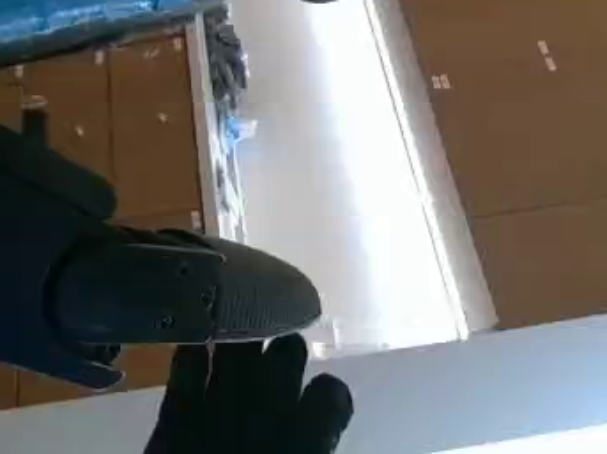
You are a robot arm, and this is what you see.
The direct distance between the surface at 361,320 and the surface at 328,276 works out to 0.2 m.
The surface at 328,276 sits 2.2 m from the camera.
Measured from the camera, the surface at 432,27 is 2.2 m away.
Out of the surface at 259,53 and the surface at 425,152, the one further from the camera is the surface at 259,53.
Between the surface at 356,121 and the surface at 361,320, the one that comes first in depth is the surface at 361,320.
